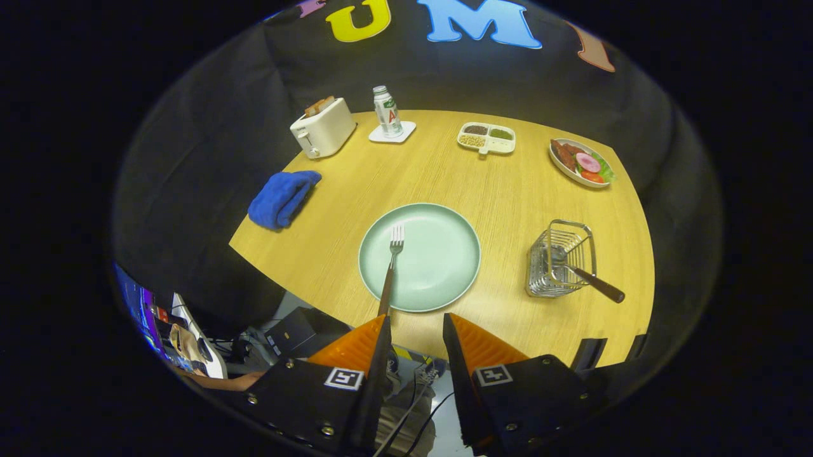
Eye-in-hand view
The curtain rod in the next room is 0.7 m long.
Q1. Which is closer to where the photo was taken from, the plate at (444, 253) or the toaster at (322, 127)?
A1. The plate.

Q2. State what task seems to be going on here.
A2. The gripper seems to be moving a fork at the pale green plate, perhaps to set the table.

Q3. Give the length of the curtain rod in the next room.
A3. 0.7 m

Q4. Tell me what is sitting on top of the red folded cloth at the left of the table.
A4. The cloth there is blue, not red.

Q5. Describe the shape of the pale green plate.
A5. The pale green plate is round.

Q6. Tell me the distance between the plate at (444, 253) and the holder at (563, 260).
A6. 8.1 inches.

